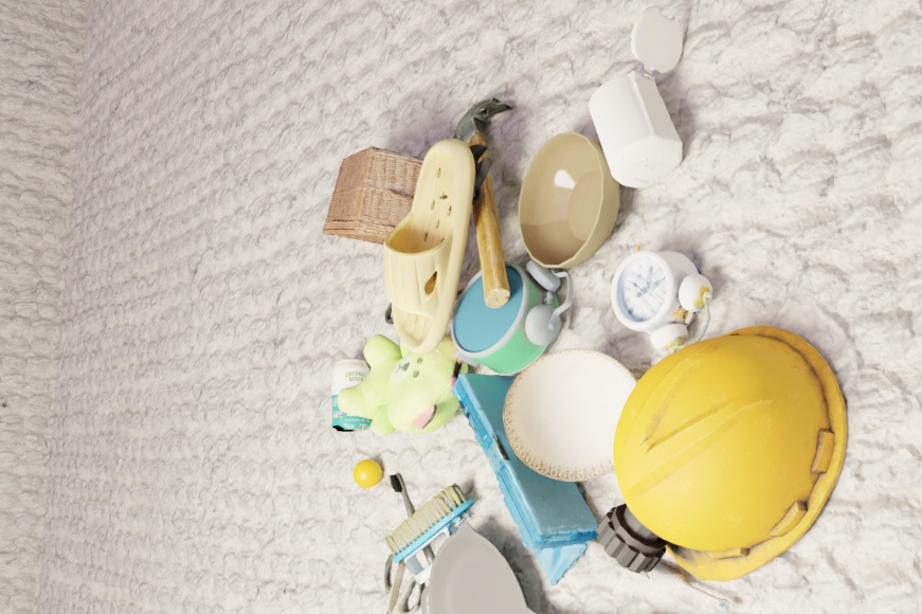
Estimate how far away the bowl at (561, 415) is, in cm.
102.5
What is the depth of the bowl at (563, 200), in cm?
108.6
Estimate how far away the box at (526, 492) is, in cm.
109.8
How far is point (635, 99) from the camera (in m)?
0.966
